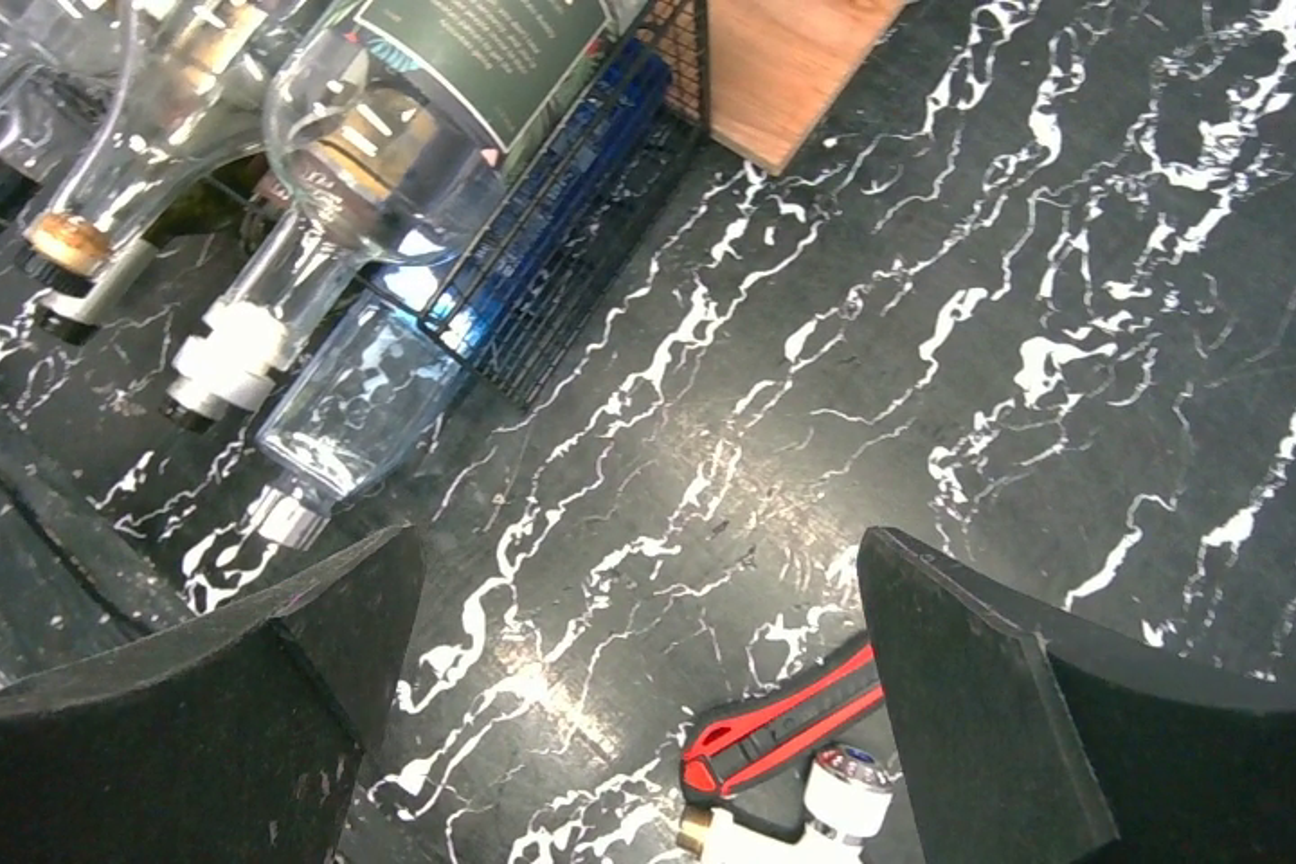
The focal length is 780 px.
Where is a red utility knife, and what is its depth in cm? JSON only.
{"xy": [756, 733], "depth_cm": 38.5}
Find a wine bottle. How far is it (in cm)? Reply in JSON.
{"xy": [206, 211], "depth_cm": 43.4}
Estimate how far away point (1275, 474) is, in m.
0.402
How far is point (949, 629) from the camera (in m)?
0.104
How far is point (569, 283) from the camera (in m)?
0.452
